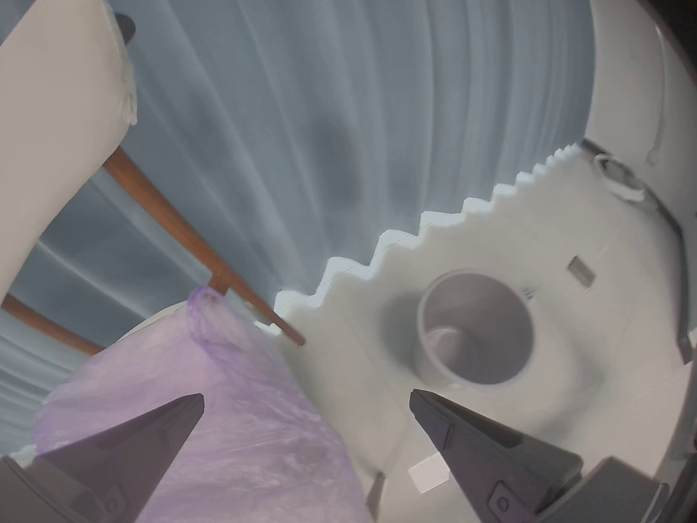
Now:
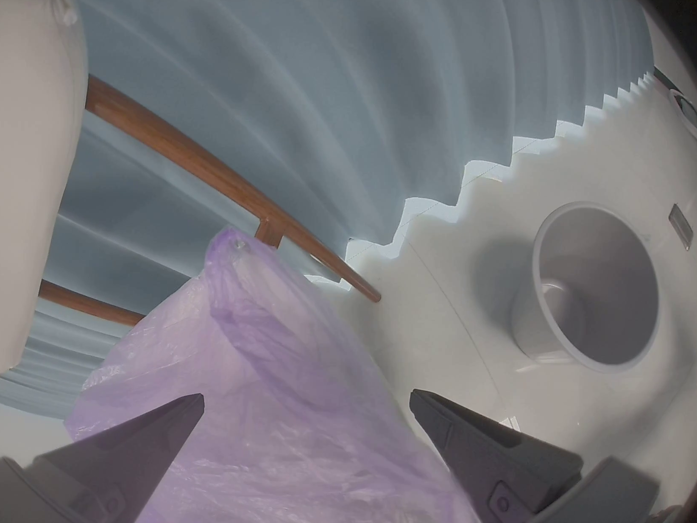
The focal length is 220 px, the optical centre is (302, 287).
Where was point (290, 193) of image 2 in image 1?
[234, 248]
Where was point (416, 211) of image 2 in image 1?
[338, 269]
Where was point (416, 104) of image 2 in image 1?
[343, 189]
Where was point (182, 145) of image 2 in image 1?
[166, 210]
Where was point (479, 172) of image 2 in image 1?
[394, 240]
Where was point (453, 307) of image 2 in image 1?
[366, 350]
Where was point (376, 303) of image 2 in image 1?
[301, 346]
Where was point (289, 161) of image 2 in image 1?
[237, 222]
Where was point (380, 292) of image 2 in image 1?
[305, 336]
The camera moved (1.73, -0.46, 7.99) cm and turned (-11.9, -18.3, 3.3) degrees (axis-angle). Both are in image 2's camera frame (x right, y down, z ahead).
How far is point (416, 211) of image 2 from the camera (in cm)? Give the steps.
Match in image 1: (338, 269)
Lens distortion: too large to triangulate
Estimated depth: about 55.1 cm
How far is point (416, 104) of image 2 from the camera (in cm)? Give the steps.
Match in image 1: (343, 189)
Lens distortion: too large to triangulate
Estimated depth: about 28.5 cm
